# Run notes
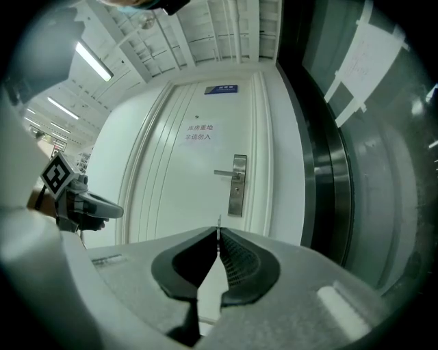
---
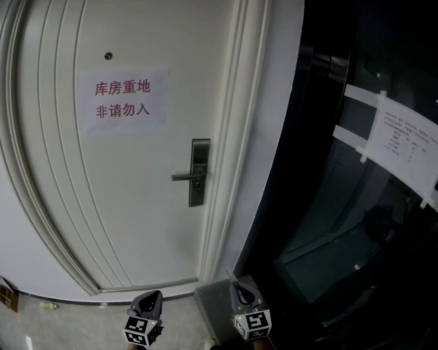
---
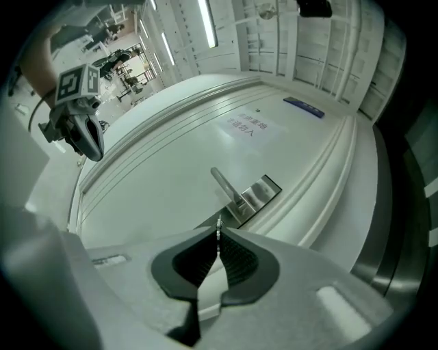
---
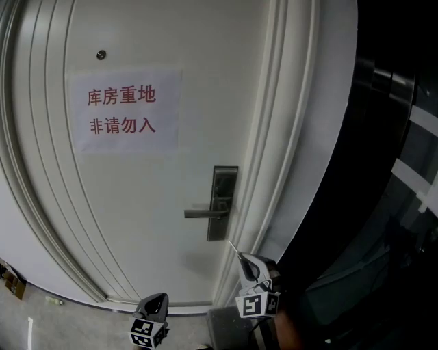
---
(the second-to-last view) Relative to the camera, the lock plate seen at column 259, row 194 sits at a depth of 27.6 cm.
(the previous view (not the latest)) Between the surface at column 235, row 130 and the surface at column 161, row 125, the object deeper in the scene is the surface at column 161, row 125.
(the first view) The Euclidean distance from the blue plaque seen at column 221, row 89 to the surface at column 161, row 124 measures 61.6 cm.
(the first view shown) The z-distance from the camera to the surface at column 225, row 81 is 78.6 cm.
